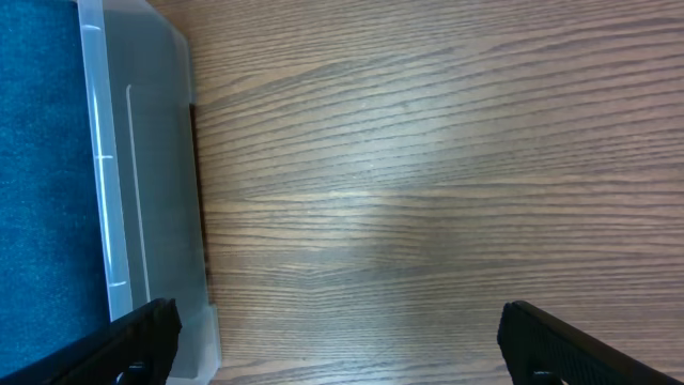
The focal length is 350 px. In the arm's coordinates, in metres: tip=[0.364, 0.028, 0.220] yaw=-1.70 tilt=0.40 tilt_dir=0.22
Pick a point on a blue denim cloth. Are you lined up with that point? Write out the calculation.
Blue denim cloth: pixel (53, 287)
Going straight down, the gripper lands at: (376, 216)
Gap right in the picture ≈ -0.213 m
Gap up in the picture ≈ -0.038 m
Picture right, in the arm's axes = (cos(yaw), sin(yaw)) = (cos(-1.70), sin(-1.70)) = (-0.129, -0.992)
Picture up, in the arm's axes = (-sin(yaw), cos(yaw)) = (0.992, -0.129)
Move = gap right × picture right + gap up × picture up = -0.213 × (-0.129, -0.992) + (-0.038) × (0.992, -0.129) = (-0.010, 0.216) m
New position = tip + move = (0.364, 0.028) + (-0.010, 0.216) = (0.354, 0.244) m
Distance to move = √((-0.010)² + 0.216²) = 0.216 m
Lined up (within 0.02 m)? 0.216 ≥ 0.02, so no
